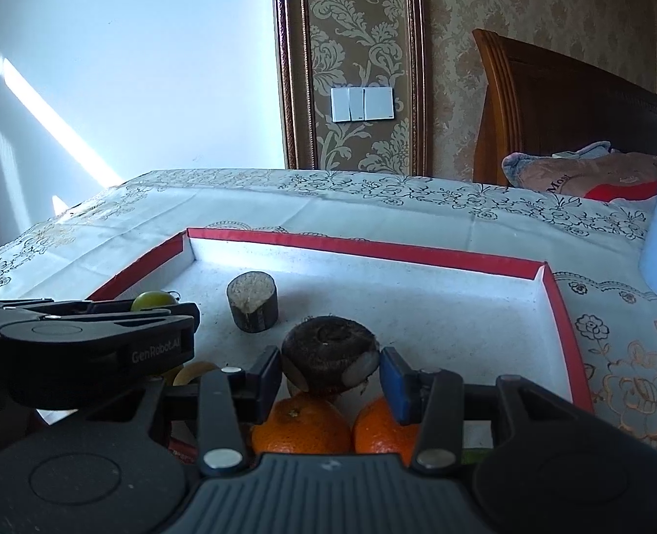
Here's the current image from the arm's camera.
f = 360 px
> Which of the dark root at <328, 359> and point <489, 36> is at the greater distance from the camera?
point <489, 36>
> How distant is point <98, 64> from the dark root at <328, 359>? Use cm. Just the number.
96.0
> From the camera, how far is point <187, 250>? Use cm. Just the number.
33.0
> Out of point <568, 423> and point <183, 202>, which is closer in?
point <568, 423>
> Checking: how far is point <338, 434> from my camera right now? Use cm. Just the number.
13.9
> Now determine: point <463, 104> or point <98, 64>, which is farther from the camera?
point <463, 104>
